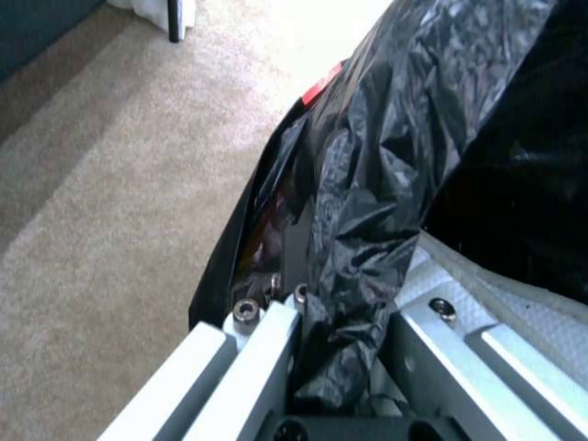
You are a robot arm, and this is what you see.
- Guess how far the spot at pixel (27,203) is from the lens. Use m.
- About 0.488 m
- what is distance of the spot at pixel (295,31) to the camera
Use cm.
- About 99.0 cm
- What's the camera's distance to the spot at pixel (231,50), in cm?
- About 84.1 cm
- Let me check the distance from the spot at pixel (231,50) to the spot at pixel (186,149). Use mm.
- About 328 mm
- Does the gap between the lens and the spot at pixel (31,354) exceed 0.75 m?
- No
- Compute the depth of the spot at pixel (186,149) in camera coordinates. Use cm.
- About 63.1 cm
